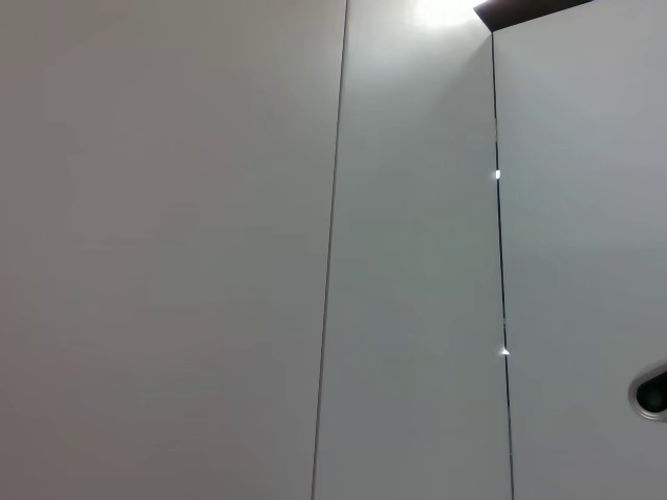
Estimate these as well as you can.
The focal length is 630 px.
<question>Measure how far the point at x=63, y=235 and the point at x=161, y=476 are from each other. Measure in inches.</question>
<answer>Around 6.8 inches, point to point.</answer>
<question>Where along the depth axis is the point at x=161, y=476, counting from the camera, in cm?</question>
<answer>The point at x=161, y=476 sits about 43.3 centimeters away.</answer>
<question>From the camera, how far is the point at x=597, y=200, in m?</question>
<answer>I'd estimate 0.901 meters.</answer>
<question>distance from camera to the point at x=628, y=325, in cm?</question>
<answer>Roughly 83.2 centimeters from the viewpoint.</answer>
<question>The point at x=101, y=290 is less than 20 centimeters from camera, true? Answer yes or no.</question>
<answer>no</answer>
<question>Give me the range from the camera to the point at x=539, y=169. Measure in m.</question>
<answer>I'd say 0.968 meters.</answer>
